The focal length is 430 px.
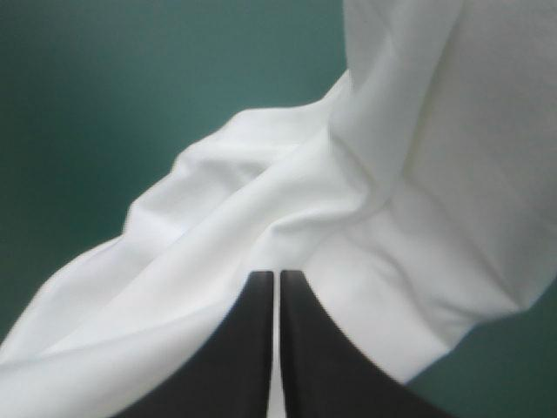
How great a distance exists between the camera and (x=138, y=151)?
23.0 centimetres

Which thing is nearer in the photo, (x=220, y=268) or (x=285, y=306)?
(x=285, y=306)

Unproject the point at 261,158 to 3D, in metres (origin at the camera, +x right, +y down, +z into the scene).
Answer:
(-0.006, -0.013, 0.199)

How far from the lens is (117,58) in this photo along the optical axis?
0.244 m

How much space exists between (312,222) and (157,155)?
94 millimetres

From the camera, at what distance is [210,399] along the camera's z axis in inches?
2.45

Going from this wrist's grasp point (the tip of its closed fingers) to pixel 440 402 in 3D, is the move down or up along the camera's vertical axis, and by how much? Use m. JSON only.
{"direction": "down", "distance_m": 0.059}

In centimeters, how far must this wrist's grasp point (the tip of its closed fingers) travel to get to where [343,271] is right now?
7.0

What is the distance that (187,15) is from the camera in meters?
0.245

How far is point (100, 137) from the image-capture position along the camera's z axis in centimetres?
23.4

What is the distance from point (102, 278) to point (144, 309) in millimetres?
32

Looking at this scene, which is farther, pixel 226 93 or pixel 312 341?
pixel 226 93

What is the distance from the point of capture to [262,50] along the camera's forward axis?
23.2 cm

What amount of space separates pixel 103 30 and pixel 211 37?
0.214 ft

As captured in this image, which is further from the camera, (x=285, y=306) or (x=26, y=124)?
(x=26, y=124)

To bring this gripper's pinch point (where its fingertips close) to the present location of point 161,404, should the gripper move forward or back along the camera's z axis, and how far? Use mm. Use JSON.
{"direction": "back", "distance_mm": 59}

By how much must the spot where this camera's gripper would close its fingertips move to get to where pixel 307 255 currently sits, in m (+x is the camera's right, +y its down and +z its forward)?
(0.013, -0.002, 0.067)

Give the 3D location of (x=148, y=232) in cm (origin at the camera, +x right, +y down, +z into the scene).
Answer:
(-6.1, 2.2, 20.7)

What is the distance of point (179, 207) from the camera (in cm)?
21.0

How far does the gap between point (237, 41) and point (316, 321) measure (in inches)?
7.24

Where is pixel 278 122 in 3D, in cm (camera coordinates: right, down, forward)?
(0.2, -3.2, 20.9)

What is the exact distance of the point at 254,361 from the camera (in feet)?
0.243

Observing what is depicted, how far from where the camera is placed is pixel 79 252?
0.220 m

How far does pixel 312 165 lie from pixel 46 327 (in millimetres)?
141

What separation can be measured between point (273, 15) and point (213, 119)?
6.7 cm
